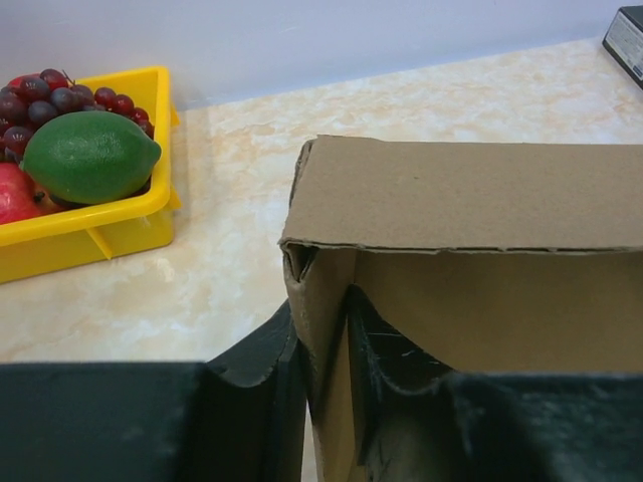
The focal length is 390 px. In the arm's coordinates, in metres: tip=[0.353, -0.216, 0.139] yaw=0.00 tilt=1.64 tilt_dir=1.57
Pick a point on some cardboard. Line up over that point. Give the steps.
Cardboard: at (555, 291)
Going straight down, the gripper lands at: (329, 292)
Error right in the picture: about 0.094 m
Error up in the picture: about 0.010 m
Picture right, in the arm's axes = (cos(yaw), sin(yaw)) = (cos(0.00), sin(0.00)) = (1.000, 0.000)
Picture up, in the arm's axes = (-sin(yaw), cos(yaw)) = (0.000, 1.000)
Move = error right * picture right + error up * picture up = 0.094 * (1.000, 0.000) + 0.010 * (0.000, 1.000) = (0.094, 0.010) m
Goal = tip + move = (0.353, -0.216) + (0.094, 0.010) = (0.447, -0.206) m
Distance to move = sqrt(0.094^2 + 0.010^2) = 0.095 m
Lined up before the move (within 0.02 m)? 0.095 >= 0.02, so no
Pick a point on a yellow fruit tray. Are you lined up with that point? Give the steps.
Yellow fruit tray: at (56, 241)
Going straight down, the gripper lands at: (329, 292)
Error right in the picture: about -0.216 m
Error up in the picture: about 0.116 m
Picture right, in the arm's axes = (cos(yaw), sin(yaw)) = (cos(0.00), sin(0.00)) = (1.000, 0.000)
Picture up, in the arm's axes = (-sin(yaw), cos(yaw)) = (0.000, 1.000)
Move = error right * picture right + error up * picture up = -0.216 * (1.000, 0.000) + 0.116 * (0.000, 1.000) = (-0.216, 0.116) m
Goal = tip + move = (0.353, -0.216) + (-0.216, 0.116) = (0.137, -0.100) m
Distance to move = sqrt((-0.216)^2 + 0.116^2) = 0.245 m
Lined up (within 0.02 m)? 0.245 >= 0.02, so no
